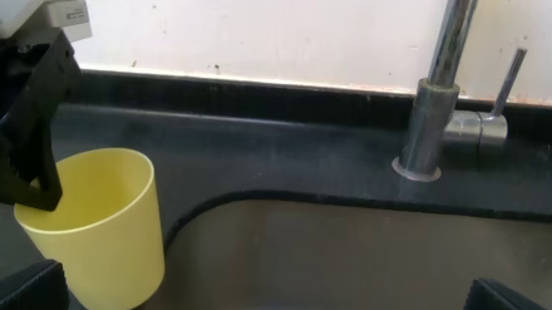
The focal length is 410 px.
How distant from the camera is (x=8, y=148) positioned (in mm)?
163

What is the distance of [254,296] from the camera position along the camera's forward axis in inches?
11.78

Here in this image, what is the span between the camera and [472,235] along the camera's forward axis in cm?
37.2

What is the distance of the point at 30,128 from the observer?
0.18 metres

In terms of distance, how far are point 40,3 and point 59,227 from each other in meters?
0.13

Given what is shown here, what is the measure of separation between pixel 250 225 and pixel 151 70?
0.25 metres

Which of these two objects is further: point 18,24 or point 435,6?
point 435,6

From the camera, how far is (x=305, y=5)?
44.8 centimetres

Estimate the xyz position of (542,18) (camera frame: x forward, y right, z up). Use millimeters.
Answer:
(446, 288, 148)

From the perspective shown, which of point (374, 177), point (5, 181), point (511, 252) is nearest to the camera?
point (5, 181)

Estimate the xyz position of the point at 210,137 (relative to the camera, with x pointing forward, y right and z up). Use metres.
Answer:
(0.467, -0.075, 0.020)

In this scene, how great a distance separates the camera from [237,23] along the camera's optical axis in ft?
1.51

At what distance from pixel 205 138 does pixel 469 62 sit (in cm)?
31.6

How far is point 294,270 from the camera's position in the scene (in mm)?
323

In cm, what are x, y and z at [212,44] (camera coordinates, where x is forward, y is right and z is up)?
(47.4, -7.4, 12.9)

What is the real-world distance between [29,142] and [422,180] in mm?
345

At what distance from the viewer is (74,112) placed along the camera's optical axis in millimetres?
501

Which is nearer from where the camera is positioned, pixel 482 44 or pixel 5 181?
pixel 5 181

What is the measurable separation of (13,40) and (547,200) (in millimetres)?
449

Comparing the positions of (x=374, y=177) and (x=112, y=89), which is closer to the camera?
(x=374, y=177)

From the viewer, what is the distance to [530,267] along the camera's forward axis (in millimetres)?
351

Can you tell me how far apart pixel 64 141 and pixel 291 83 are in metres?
0.26

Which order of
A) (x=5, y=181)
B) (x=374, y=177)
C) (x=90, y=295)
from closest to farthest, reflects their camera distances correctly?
(x=5, y=181) → (x=90, y=295) → (x=374, y=177)
